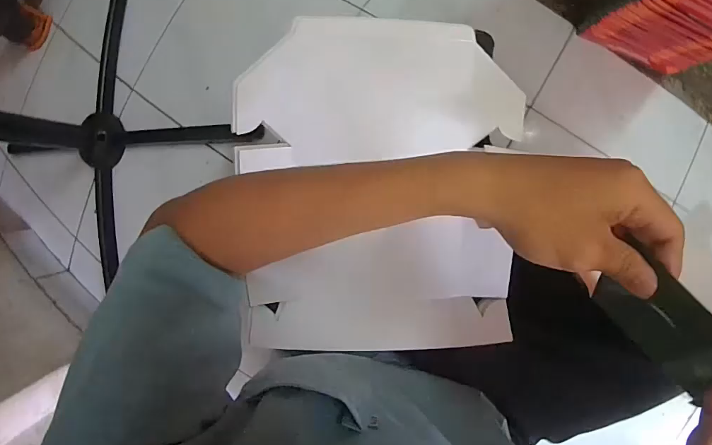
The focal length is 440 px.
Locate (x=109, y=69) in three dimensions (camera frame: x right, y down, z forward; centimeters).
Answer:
(-44.4, -23.3, 62.7)

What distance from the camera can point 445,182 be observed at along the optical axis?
0.211 meters

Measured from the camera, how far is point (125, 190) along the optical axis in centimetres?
64.4

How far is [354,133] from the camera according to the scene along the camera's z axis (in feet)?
1.309

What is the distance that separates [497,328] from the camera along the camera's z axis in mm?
442

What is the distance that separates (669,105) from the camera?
54.8cm

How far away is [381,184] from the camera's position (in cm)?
22.7

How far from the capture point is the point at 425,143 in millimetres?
406

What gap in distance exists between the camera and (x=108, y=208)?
645mm

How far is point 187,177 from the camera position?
60.9cm
